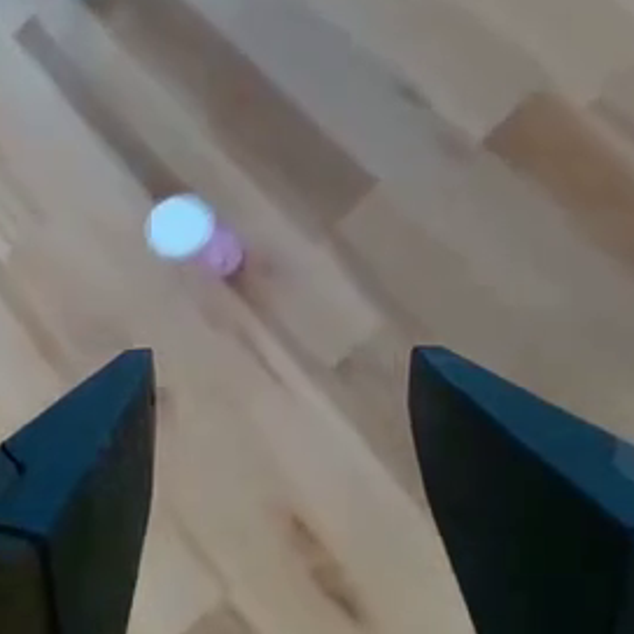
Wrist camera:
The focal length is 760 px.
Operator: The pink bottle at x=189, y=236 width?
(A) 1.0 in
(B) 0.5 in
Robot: (A)
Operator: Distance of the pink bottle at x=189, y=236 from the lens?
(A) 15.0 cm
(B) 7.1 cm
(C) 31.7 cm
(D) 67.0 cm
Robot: (C)
